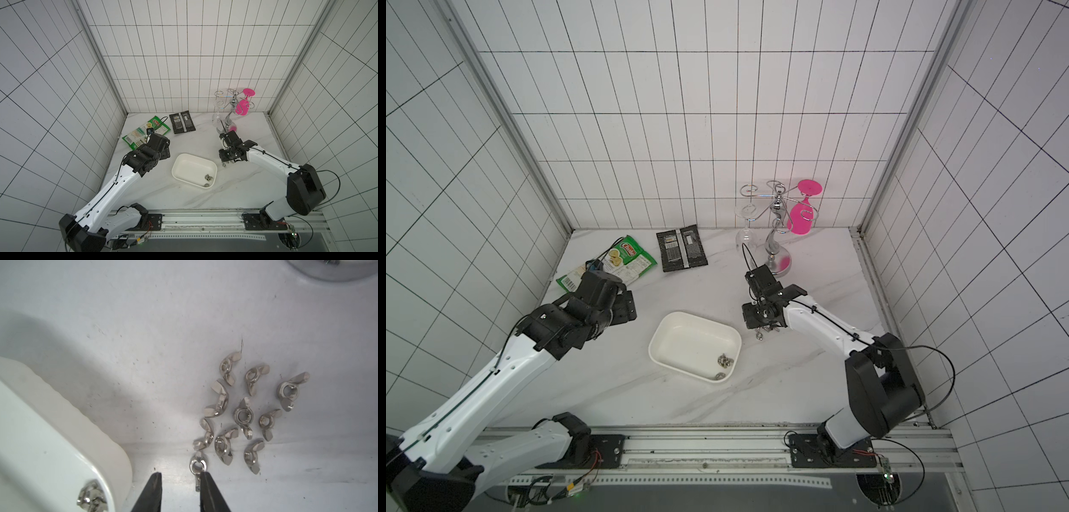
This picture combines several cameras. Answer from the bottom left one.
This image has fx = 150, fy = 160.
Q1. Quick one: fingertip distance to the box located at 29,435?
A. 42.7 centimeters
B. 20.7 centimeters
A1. B. 20.7 centimeters

